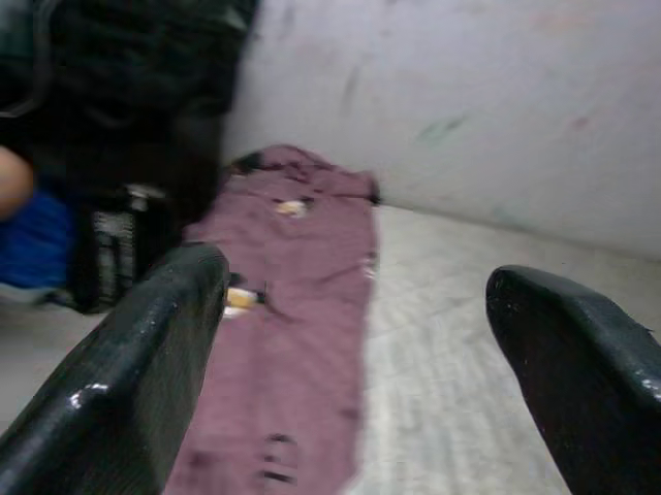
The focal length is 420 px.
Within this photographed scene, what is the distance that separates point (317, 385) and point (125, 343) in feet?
1.85

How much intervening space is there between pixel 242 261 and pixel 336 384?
1.238ft

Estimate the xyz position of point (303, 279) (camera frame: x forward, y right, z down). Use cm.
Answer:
(83.3, -5.6, 7.0)

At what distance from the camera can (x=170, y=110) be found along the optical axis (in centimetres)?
100.9

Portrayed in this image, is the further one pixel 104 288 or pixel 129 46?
pixel 104 288

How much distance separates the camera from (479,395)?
26.46 inches

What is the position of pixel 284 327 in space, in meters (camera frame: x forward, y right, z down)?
(0.698, -0.078, 0.138)

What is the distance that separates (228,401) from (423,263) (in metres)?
0.66

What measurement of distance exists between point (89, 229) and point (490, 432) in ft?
3.62

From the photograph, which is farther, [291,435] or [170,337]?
[291,435]

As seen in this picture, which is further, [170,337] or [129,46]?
[129,46]

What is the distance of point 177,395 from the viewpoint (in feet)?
0.24

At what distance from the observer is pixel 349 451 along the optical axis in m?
0.50

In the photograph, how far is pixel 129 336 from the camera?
2.46 inches

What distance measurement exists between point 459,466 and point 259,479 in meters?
0.27

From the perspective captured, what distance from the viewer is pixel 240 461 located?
0.47 metres

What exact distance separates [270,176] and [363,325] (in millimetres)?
679

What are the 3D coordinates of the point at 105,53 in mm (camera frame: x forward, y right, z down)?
(927, -499, -425)

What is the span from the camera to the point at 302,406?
0.55 meters

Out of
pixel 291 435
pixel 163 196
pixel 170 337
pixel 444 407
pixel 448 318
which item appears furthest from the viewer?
pixel 163 196

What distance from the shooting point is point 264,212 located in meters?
1.07

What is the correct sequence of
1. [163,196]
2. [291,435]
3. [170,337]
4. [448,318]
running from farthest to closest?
[163,196]
[448,318]
[291,435]
[170,337]

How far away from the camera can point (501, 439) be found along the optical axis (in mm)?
598
